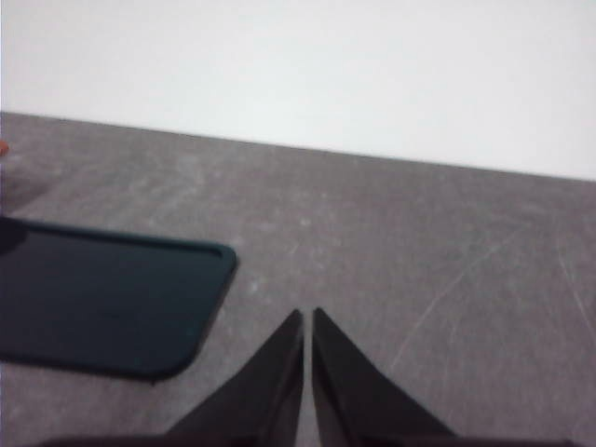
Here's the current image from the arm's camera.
Depth to point 374,49, please. Answer in millimeters. Leave out the unit.
Answer: 630
What's the camera depth reading for point 461,35? Answer in millimeters. Leave out the unit.
Answer: 609
how far away is point 356,100 from the camera in this shot
Answer in millimeters. Leave out the unit.
Answer: 665
Depth to the plate at 102,303, please. Answer in millimeters. Leave out the unit.
Answer: 327
What's the extra depth of point 444,125 beyond point 224,332? Answer in millimeters. Leave out the unit.
Answer: 352
what is distance between point 224,332 and the plate at 102,303
Answer in millimeters. Leave out the unit.
Answer: 99
